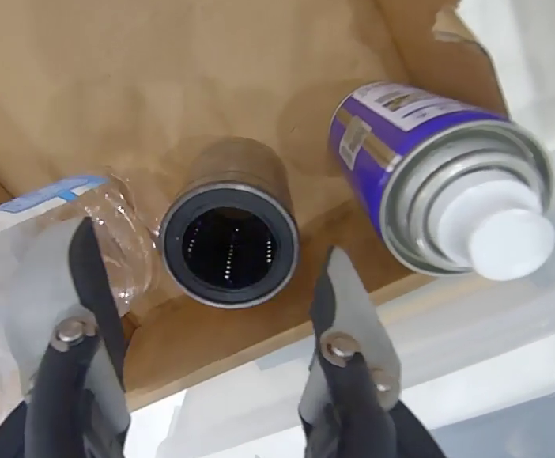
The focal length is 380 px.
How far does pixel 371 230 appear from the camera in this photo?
0.585ft

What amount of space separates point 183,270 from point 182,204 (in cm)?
2.6

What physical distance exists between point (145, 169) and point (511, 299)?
0.16 meters

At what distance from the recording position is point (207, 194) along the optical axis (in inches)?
4.94

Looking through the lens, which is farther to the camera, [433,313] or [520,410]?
[520,410]

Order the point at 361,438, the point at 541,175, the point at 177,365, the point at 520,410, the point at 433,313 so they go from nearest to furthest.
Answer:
the point at 361,438 < the point at 541,175 < the point at 433,313 < the point at 177,365 < the point at 520,410

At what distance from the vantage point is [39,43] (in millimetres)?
162

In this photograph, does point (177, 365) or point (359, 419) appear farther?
point (177, 365)

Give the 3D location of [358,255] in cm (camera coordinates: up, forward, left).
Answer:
(-1.2, 17.0, -3.5)

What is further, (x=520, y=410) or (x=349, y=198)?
(x=520, y=410)

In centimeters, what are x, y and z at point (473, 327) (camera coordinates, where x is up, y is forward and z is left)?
(-3.0, 12.1, -6.0)

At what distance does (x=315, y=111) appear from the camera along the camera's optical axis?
0.597ft

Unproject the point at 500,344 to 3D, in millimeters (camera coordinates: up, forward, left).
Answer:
(-35, 121, -68)

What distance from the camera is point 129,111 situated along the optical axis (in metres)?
0.18

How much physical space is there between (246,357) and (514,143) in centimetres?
11.8

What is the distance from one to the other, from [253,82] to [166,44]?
42 mm

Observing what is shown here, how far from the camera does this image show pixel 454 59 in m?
0.13

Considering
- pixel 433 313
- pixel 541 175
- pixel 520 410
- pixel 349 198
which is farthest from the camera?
pixel 520 410

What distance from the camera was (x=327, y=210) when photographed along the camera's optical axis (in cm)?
20.4

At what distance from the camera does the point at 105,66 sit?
167 mm

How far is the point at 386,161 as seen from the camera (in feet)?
0.34

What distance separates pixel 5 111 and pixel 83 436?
0.580 feet

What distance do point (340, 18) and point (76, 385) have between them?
0.17 m
